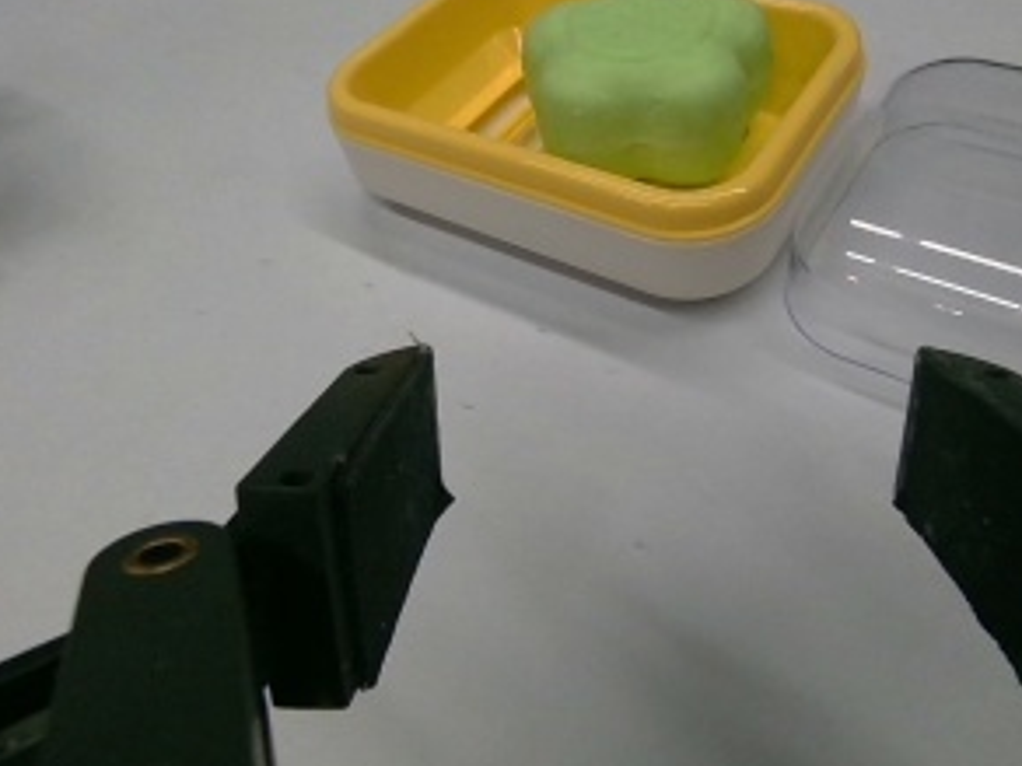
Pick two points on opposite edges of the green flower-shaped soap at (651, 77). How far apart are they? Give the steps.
True size ≈ 6.1 cm
Edges: (524, 44), (758, 106)
Apparent size = √((758 − 524)² + (106 − 44)²) = 242 px
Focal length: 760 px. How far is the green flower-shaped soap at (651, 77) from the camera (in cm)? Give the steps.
Distance = focal length × true size / apparent size = 760 × 6.1 / 242 = 19.2 cm
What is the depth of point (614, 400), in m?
0.18
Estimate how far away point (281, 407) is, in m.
0.19
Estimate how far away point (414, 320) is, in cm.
19.9
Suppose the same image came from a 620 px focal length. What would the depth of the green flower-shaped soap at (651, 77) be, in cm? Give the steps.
Distance = focal length × true size / apparent size = 620 × 6.1 / 242 = 15.6 cm
